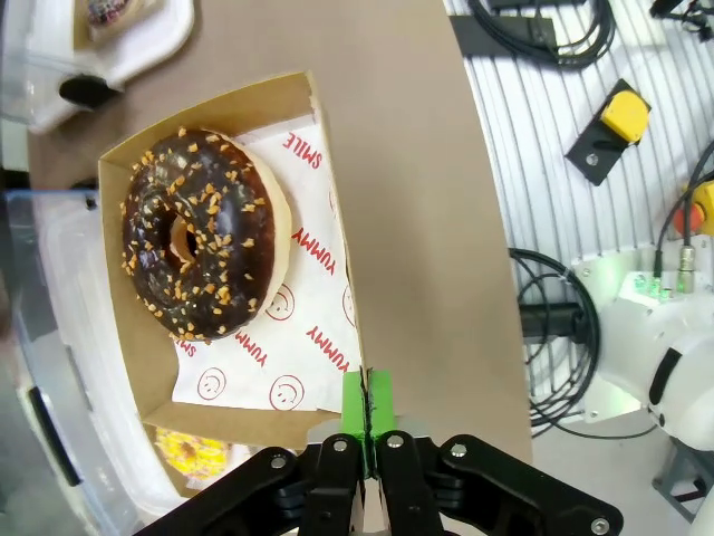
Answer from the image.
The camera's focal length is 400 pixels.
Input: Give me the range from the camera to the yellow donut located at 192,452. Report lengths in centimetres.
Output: About 41.9 centimetres.
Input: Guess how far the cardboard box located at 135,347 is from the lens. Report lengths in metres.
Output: The depth is 0.183 metres.
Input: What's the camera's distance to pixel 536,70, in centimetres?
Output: I'd say 44.8 centimetres.
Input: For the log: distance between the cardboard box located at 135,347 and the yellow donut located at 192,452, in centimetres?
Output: Just about 30.5 centimetres.
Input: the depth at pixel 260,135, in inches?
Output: Close to 6.8 inches.
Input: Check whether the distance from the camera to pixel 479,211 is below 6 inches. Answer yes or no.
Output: No.
